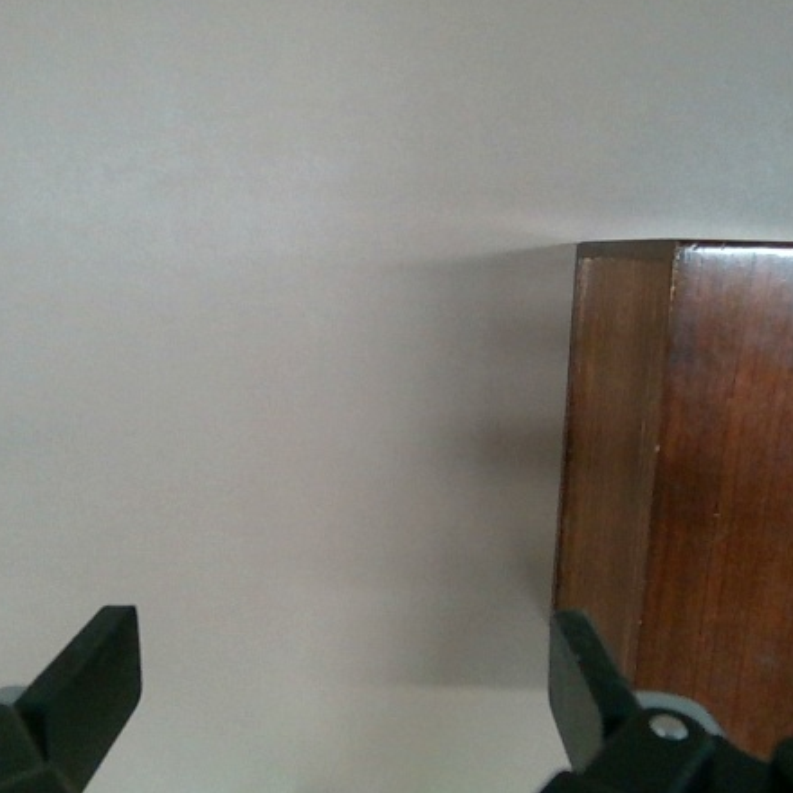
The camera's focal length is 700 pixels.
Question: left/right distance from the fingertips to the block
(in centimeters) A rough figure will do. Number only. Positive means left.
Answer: -22

